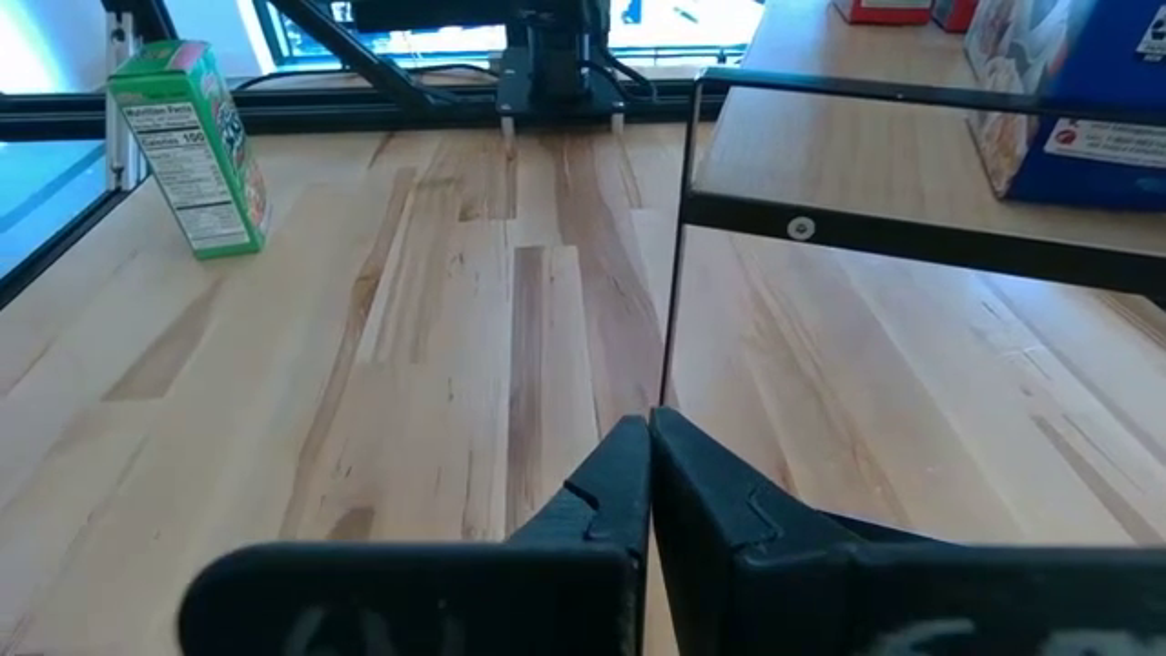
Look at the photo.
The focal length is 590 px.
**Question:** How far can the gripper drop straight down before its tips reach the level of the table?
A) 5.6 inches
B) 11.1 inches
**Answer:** A) 5.6 inches

